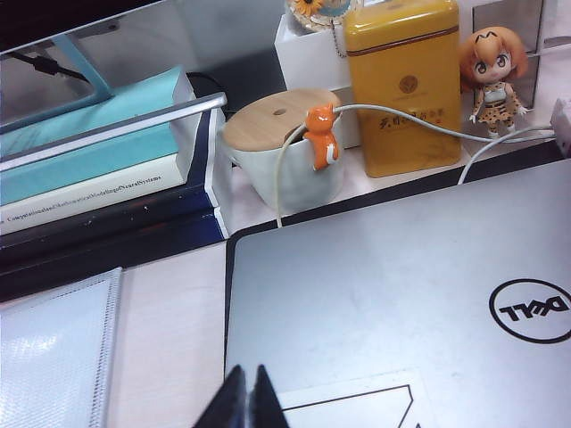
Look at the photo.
Find the depth of the closed laptop located at (401, 295). In inches, please.
Answer:
9.0in
Roughly how far is the figurine located at (495, 75) from the yellow tin located at (401, 89) in the actual scene in inches?
Answer:
3.1in
In the actual world, the closed laptop located at (401, 295) is how far from the lidded mug located at (289, 153) in inches?
Answer:
5.5in
Let me know the depth of the yellow tin located at (401, 89). In inches, please.
Answer:
12.7in
Give an estimate of the distance between pixel (478, 186) and pixel (27, 325). In inches, please.
Answer:
14.4in
How far into the scene is the figurine located at (495, 75), counting from the camera in inches?
Answer:
13.0in
What's the distance to the lidded mug located at (289, 153) from the camera position in inches?
Answer:
12.3in
